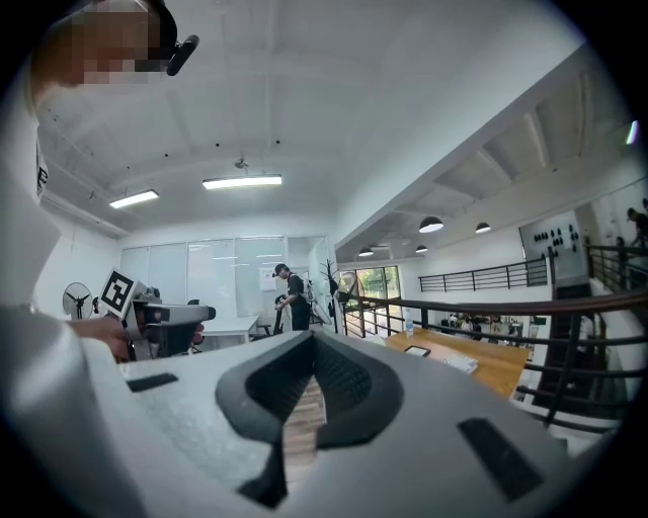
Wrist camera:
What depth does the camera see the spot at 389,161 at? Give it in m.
1.53 m
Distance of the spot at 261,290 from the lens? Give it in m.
2.95 m
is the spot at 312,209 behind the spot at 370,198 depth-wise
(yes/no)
Yes
